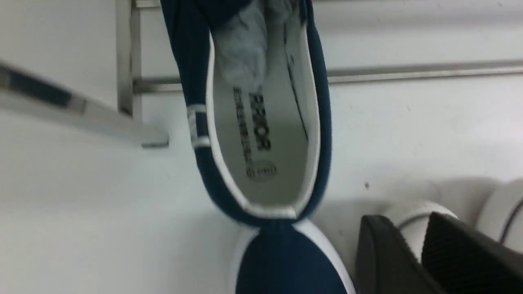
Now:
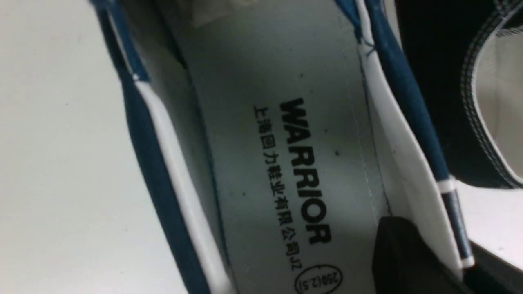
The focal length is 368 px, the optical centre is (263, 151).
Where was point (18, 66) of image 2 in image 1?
out of view
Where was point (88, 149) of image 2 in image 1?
out of view
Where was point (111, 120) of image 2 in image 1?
out of view
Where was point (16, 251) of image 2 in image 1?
out of view
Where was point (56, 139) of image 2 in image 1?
out of view
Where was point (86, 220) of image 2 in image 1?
out of view
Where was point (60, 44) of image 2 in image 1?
out of view
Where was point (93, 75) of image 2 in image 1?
out of view
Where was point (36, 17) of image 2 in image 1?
out of view
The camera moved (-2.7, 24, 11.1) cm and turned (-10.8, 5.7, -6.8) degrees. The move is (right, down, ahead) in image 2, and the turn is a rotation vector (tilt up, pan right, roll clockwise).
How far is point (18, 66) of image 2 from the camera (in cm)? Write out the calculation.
In image 1: out of view, so can't triangulate
Depth ≈ 21.6 cm
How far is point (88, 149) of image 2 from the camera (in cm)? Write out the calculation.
In image 1: out of view, so can't triangulate
Depth ≈ 22.8 cm
